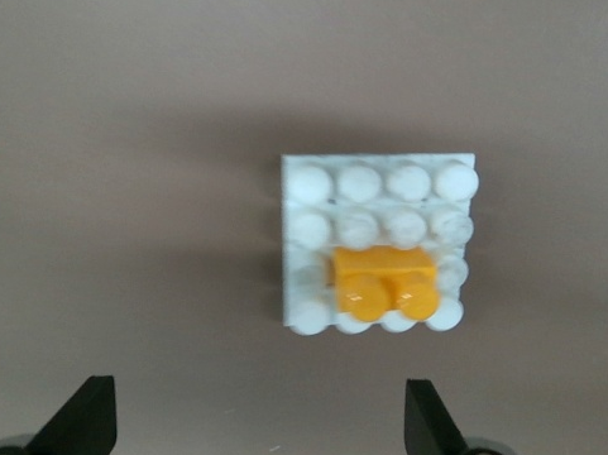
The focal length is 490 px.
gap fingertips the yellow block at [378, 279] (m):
0.16
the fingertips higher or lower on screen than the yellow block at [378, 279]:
lower
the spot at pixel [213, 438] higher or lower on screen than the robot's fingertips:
lower
